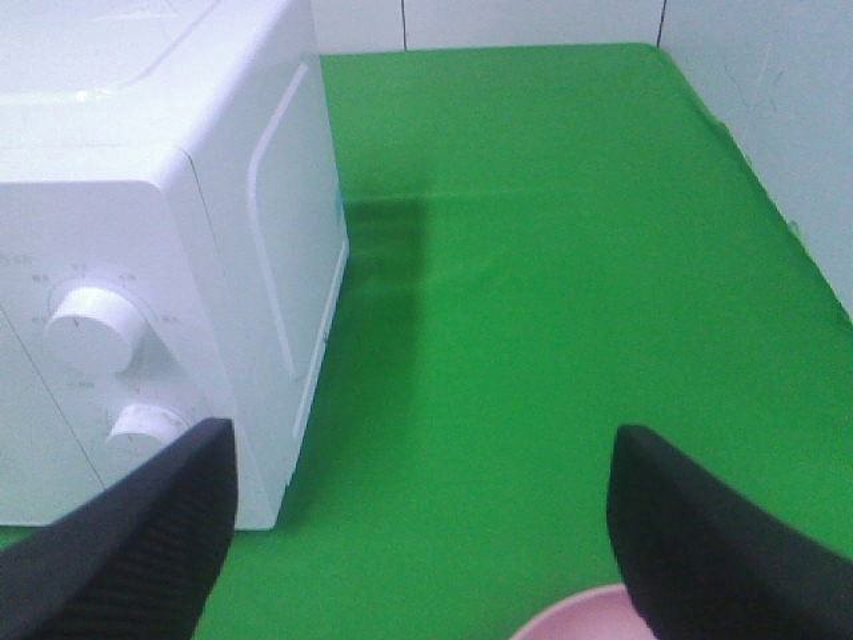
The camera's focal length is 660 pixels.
(1) Tell the distance of the fingers tips to the pink plate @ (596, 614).
(a) 19.1 cm
(b) 27.7 cm
Solution: b
(2) Left/right offset of the round button @ (96, 327) with respect to the end effector?
(a) right: 13.6 cm
(b) left: 13.6 cm
Solution: b
(3) After going 9 cm forward, am I still short of the round button @ (96, 327)?
(a) No
(b) Yes
Solution: b
